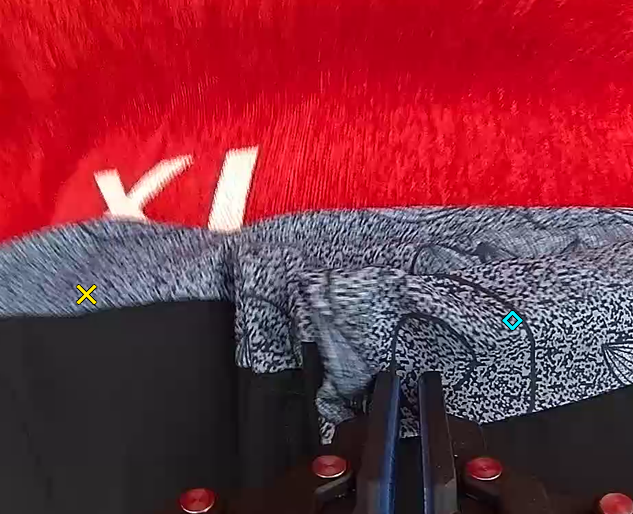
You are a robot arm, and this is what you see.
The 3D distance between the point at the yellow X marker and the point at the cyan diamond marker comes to 17.0 cm.
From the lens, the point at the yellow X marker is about 16.8 cm away.
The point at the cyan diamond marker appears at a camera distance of 11.6 cm.
